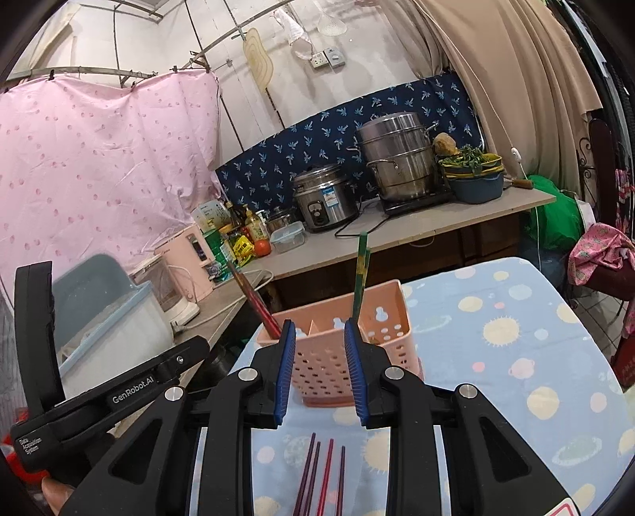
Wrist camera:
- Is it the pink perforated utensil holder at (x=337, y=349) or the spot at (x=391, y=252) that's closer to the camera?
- It looks like the pink perforated utensil holder at (x=337, y=349) is nearer.
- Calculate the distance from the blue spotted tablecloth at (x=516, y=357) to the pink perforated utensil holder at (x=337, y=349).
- About 256 millimeters apart.
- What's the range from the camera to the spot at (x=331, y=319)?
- Looks like 330 millimeters.
